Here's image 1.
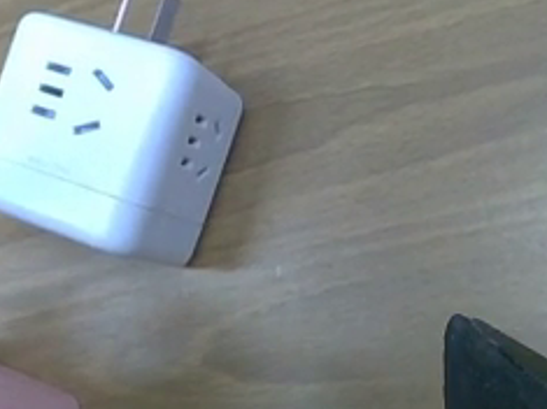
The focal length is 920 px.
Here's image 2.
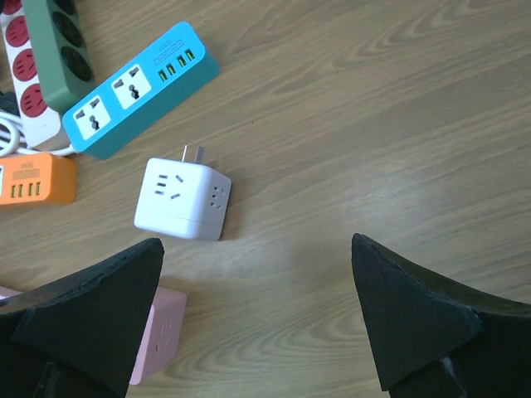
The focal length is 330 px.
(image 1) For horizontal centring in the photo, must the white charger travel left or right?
right
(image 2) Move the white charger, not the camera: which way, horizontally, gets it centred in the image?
right
